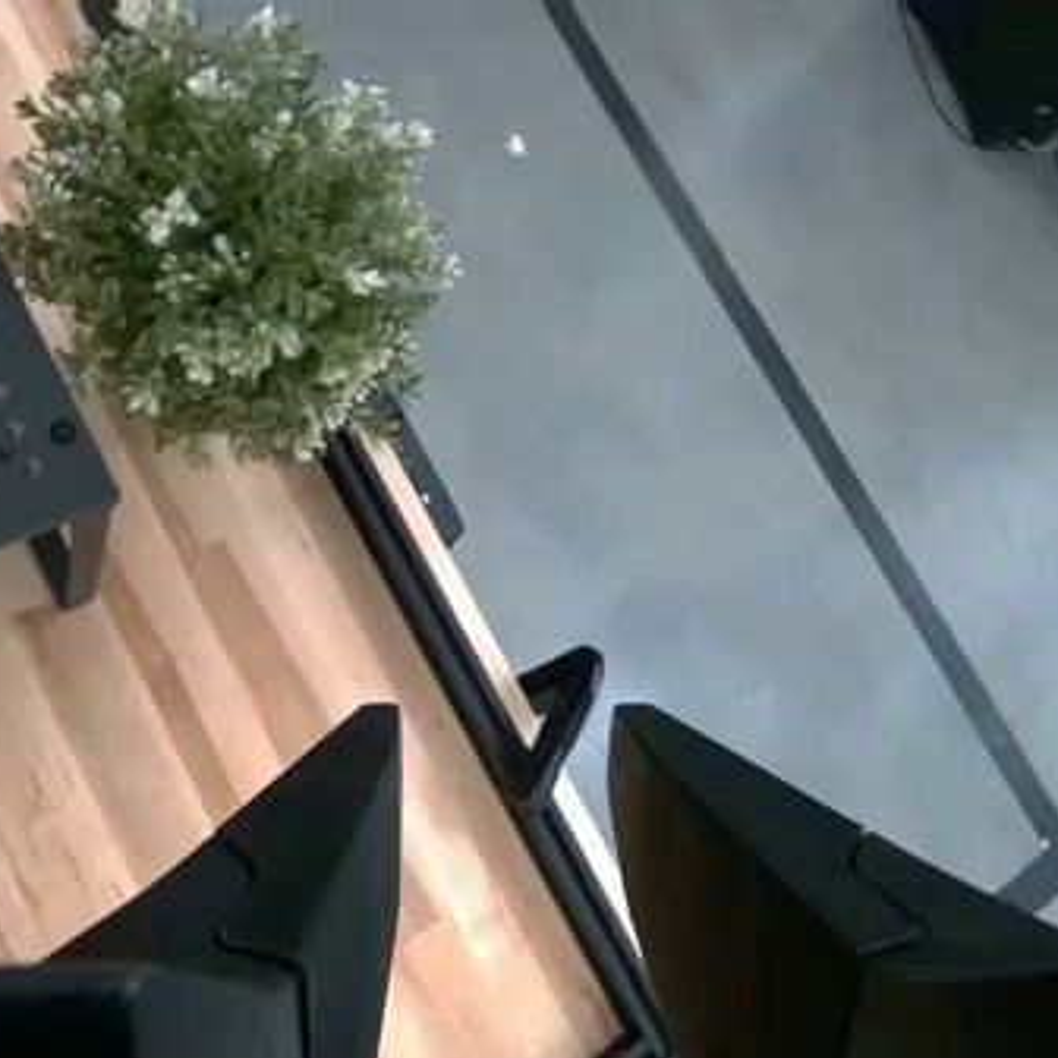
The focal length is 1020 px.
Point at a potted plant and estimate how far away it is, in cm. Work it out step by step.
Location: (225, 231)
Opposite edges: (108, 392), (340, 86)
Apparent size = √((340 - 108)² + (392 - 86)²) = 384 px
True size ≈ 15.0 cm
Depth = focal length × true size / apparent size = 1020 × 15.0 / 384 = 39.8 cm
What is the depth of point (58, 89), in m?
0.406
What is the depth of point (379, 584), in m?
0.563
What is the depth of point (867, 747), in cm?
171.3
